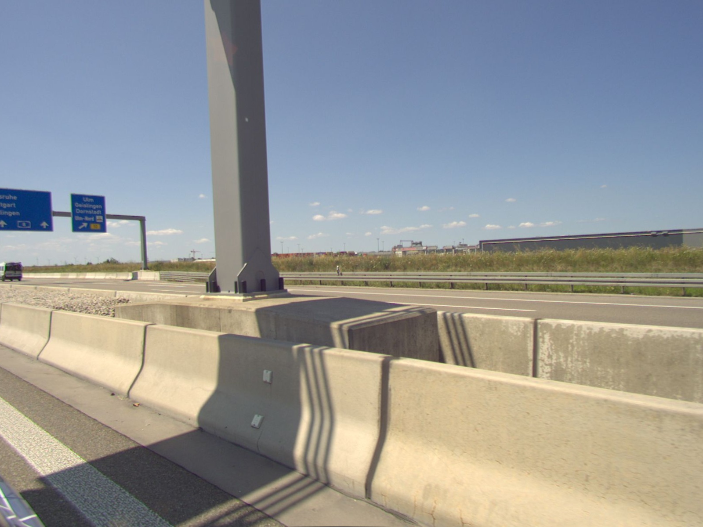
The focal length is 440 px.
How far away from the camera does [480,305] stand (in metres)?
14.8

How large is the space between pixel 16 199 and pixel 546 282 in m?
49.9

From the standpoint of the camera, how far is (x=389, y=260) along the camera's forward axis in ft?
98.4

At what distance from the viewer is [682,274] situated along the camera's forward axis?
56.7 ft

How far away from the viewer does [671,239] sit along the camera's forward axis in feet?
171

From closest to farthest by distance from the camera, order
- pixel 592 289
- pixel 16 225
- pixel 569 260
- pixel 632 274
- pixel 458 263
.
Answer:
pixel 632 274 → pixel 592 289 → pixel 569 260 → pixel 458 263 → pixel 16 225

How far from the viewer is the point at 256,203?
568cm

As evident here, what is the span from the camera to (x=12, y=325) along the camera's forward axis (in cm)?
885

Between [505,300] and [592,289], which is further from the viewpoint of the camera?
[592,289]

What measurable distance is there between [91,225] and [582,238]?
199 ft

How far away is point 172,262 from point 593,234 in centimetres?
5315

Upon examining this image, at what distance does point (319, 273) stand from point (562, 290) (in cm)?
1825

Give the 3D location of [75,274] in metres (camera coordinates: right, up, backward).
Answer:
(-45.67, -1.74, -71.24)

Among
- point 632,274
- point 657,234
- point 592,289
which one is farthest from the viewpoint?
point 657,234

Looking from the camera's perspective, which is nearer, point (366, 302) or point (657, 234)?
point (366, 302)

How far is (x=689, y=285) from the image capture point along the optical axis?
667 inches

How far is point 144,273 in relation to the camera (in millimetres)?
49352

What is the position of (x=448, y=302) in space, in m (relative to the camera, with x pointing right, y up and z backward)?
(3.61, -1.41, -16.42)

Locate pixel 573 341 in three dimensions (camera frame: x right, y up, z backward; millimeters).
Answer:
(2160, -741, -4341)

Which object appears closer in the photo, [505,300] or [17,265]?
[505,300]

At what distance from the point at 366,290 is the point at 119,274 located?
4713 cm

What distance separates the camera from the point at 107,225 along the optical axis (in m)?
51.1

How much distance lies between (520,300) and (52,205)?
49.3 metres
